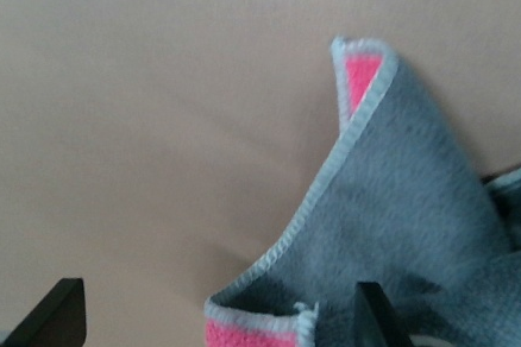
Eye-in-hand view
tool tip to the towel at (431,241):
7.3 centimetres
